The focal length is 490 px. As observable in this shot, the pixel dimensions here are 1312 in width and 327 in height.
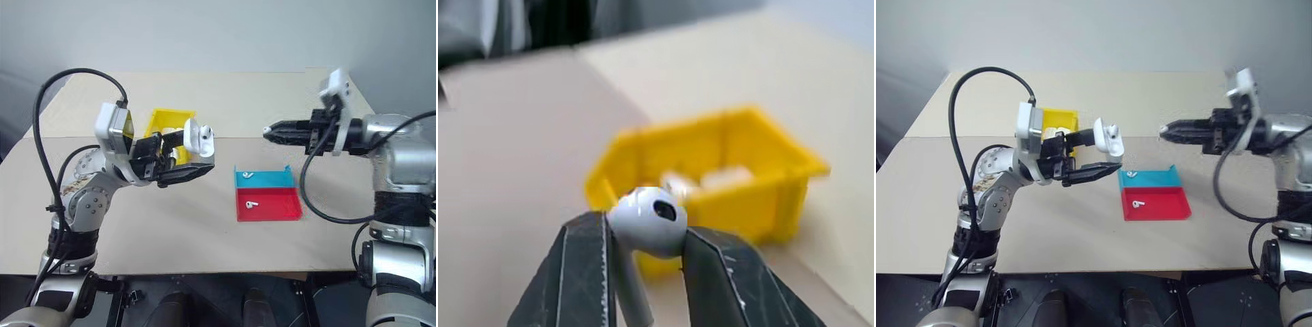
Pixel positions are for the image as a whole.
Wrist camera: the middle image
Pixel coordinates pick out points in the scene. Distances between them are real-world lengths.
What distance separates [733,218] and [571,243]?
0.293m

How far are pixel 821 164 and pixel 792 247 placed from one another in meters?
0.074

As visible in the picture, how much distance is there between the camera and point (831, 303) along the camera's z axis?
359 mm

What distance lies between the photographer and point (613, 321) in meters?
0.060

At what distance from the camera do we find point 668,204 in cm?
9.8

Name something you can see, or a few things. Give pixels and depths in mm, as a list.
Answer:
- bin (718,162): 459 mm

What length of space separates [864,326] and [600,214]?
1.030 feet

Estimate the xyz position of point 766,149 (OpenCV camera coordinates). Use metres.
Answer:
(0.095, -0.011, 0.432)

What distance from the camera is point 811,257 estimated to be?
397 mm

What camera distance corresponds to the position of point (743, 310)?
0.213ft

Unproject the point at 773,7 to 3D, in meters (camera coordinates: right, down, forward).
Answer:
(0.207, -0.274, 0.907)

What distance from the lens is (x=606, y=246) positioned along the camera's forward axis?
77 mm

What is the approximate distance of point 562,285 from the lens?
6.6 cm

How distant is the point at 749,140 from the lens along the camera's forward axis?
44.9 centimetres
